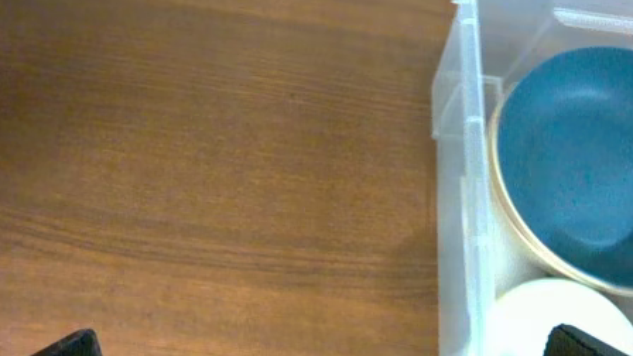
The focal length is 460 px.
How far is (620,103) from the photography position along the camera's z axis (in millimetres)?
403

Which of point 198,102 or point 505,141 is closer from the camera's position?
point 505,141

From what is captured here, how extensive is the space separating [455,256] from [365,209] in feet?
0.285

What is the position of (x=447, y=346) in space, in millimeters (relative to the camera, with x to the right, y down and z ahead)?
(103, 133, 354)

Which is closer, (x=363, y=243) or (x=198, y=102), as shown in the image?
(x=363, y=243)

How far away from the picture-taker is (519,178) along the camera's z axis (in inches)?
15.37

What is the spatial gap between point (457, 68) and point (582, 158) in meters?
0.154

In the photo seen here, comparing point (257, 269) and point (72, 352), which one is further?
point (257, 269)

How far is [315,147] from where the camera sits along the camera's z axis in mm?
426

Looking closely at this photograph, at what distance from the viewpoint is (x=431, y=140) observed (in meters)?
0.438

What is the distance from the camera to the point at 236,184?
0.405 metres

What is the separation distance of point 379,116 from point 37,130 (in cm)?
31.1

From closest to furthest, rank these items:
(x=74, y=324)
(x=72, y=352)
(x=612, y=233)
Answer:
(x=72, y=352) < (x=74, y=324) < (x=612, y=233)

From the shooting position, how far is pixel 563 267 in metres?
0.327

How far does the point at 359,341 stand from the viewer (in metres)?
0.359

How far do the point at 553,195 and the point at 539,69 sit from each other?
4.29 inches

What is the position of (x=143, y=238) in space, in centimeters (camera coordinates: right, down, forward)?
(-14.2, 5.0, 38.1)

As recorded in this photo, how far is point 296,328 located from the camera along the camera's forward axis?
35.9cm

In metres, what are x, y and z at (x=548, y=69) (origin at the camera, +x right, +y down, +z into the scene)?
(0.195, -0.091, 0.381)

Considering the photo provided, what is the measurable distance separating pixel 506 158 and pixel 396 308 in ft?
0.506

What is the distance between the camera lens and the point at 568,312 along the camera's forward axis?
317 millimetres

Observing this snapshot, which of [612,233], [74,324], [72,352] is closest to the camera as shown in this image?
[72,352]

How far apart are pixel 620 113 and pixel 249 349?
1.255ft
